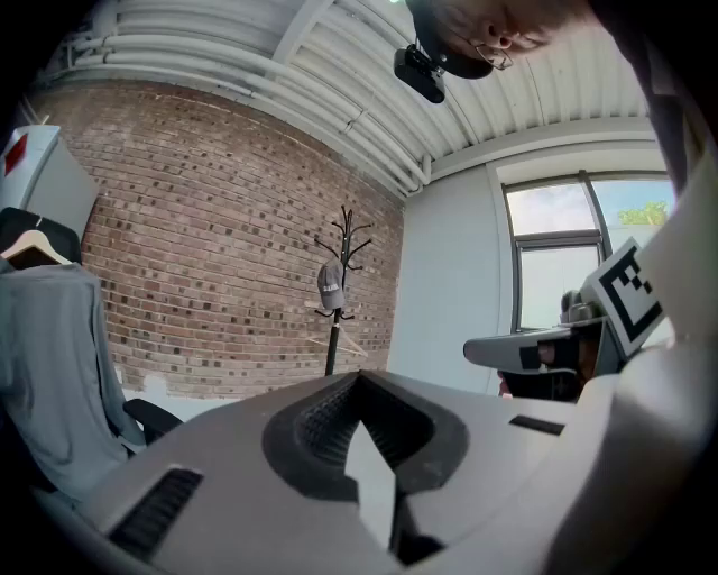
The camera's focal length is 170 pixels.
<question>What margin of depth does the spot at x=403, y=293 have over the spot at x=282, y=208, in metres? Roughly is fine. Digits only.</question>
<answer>0.8</answer>
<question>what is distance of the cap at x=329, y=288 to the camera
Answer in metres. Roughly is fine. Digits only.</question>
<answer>0.9</answer>
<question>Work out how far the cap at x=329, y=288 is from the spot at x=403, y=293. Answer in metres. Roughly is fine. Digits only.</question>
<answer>1.2</answer>
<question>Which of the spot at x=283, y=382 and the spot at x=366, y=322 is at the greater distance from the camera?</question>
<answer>spot at x=366, y=322</answer>
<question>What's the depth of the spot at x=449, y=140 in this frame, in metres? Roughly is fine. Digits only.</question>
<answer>1.4</answer>
